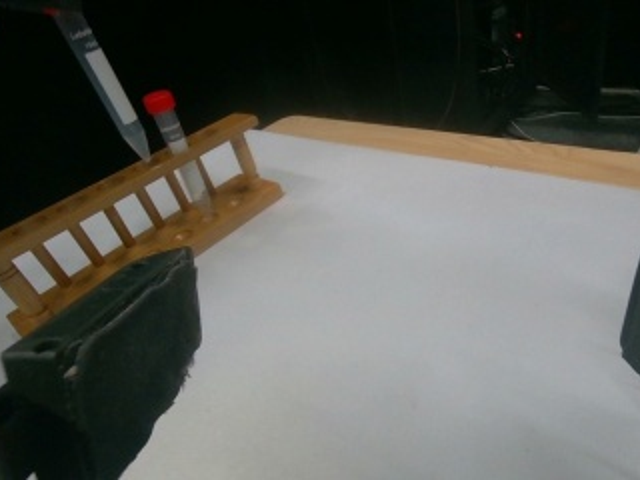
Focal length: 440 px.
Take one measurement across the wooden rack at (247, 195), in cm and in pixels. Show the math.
Actual span ≈ 21.7 cm
Edges: (5, 290), (254, 164)
Span in pixels = √((254 − 5)² + (290 − 164)²) = 279 px
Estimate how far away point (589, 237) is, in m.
0.302
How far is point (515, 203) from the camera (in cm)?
35.2
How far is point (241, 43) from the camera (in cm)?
138.7
